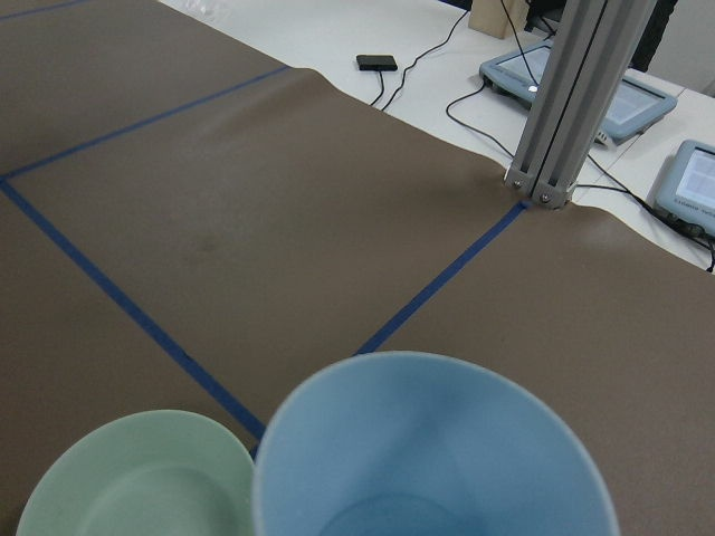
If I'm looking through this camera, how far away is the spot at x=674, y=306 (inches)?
17.8 in
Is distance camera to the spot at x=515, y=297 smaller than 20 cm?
no
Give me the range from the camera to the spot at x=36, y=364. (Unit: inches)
14.6 in
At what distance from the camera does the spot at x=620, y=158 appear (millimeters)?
813 mm
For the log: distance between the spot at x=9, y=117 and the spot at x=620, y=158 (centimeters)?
84.6 cm
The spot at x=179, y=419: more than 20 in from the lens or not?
no
